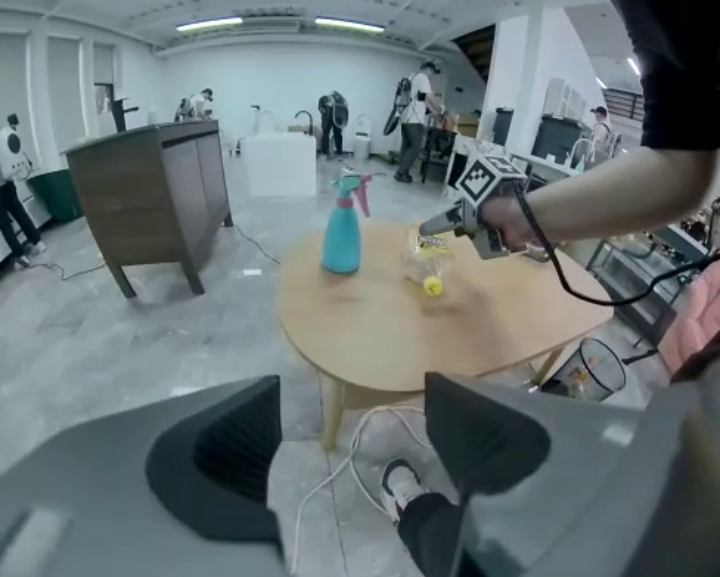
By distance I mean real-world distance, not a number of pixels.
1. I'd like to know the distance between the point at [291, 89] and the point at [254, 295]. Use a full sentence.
The estimated distance from the point at [254, 295] to the point at [291, 89] is 5045 millimetres.
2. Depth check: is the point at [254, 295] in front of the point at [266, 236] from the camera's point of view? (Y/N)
Y
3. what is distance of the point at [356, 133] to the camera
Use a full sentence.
From the viewpoint of this photo, the point at [356, 133] is 4407 millimetres away.
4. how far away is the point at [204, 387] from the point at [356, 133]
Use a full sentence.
The point at [204, 387] lies at a distance from the point at [356, 133] of about 5444 millimetres.
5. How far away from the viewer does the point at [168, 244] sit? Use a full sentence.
The camera sees the point at [168, 244] at a depth of 736 millimetres.
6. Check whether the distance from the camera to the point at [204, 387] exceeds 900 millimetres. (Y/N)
N
